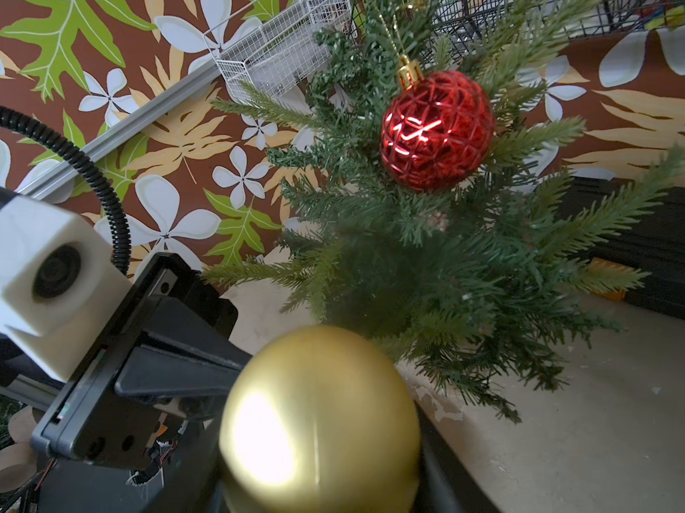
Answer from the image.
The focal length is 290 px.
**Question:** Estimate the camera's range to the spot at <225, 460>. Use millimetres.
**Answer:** Approx. 68 millimetres

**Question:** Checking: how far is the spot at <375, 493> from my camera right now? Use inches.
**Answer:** Approx. 2.5 inches

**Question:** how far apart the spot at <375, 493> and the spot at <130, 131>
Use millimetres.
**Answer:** Approx. 696 millimetres

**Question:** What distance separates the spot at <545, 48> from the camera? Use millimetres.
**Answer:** Approx. 146 millimetres

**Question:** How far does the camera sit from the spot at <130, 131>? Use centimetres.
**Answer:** Approx. 53.4 centimetres

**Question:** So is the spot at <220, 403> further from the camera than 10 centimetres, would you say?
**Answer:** Yes

